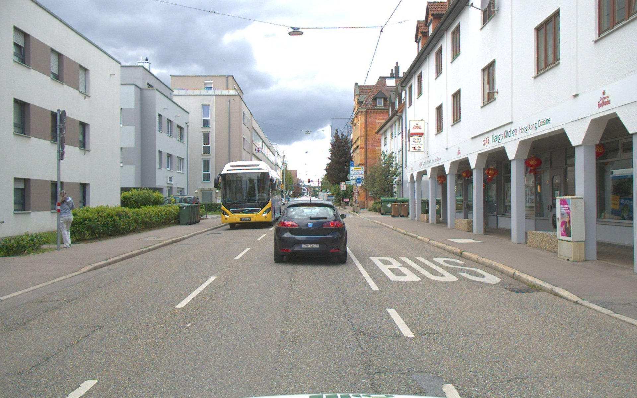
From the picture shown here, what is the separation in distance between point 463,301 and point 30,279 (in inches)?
328

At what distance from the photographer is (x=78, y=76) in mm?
27342

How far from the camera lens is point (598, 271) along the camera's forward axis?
1076cm

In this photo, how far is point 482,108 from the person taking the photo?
19841 millimetres

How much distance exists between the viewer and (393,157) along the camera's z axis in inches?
1880

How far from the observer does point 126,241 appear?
60.6 ft

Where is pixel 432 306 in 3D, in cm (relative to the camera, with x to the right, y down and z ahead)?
(157, 152, 774)

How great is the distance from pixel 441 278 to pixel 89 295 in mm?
6477

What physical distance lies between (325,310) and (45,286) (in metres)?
5.75

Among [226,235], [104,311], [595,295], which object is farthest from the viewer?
[226,235]

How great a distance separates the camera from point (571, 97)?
1294 cm

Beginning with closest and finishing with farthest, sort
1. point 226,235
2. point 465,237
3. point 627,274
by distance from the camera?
point 627,274 < point 465,237 < point 226,235

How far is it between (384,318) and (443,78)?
21195mm

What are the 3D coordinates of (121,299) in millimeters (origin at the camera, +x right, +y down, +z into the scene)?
(-3211, 1583, 8526)

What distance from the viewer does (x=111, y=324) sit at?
22.5 ft

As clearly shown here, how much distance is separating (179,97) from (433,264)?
48976mm

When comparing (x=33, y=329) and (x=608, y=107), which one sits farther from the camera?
(x=608, y=107)

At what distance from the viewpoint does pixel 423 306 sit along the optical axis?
7.75 meters

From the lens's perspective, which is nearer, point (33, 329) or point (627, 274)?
point (33, 329)

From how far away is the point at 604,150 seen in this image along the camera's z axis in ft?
47.6

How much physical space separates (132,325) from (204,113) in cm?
5492

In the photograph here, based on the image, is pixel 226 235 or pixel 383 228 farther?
pixel 383 228

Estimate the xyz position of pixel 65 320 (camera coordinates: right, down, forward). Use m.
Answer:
(-3.45, 1.59, 7.16)
